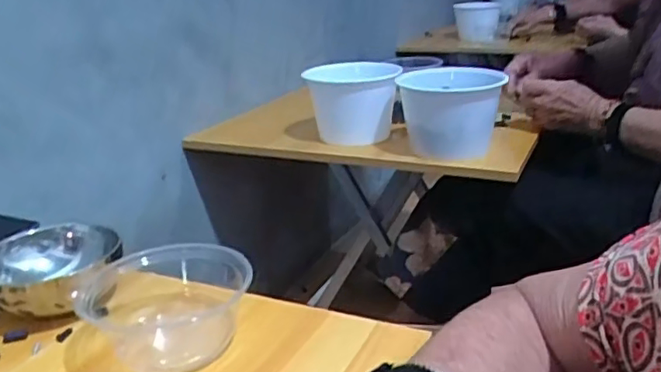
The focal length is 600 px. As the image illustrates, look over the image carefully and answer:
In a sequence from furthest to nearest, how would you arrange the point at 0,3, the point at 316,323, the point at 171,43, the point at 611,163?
the point at 171,43 > the point at 611,163 > the point at 0,3 > the point at 316,323

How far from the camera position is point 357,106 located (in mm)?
964

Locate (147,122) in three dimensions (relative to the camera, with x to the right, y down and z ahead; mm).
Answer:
(-311, -107, 1016)

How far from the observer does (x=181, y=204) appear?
1074 mm

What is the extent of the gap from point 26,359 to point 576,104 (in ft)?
2.64

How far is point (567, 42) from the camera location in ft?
5.35

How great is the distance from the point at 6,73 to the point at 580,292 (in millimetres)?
750

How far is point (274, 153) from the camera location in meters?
1.01

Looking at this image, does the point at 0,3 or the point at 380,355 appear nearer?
the point at 380,355

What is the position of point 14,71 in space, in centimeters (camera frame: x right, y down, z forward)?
(-41.9, -15.2, 79.5)

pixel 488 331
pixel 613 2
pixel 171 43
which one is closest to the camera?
pixel 488 331

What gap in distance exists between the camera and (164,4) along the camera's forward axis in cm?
99.0

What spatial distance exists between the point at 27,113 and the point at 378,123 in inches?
21.43

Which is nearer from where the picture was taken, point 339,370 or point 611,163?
point 339,370

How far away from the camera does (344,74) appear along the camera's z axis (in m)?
1.02

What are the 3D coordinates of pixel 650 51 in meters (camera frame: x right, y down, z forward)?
(0.463, -0.195, 0.868)

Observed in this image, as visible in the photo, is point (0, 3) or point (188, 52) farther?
point (188, 52)

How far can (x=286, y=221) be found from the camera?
1.48m

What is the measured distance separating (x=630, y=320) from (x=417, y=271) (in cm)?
71.0

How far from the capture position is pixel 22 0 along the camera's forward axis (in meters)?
0.82

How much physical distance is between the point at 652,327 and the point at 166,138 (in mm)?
909

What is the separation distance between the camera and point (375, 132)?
3.490 ft

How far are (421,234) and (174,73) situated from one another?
51.8cm
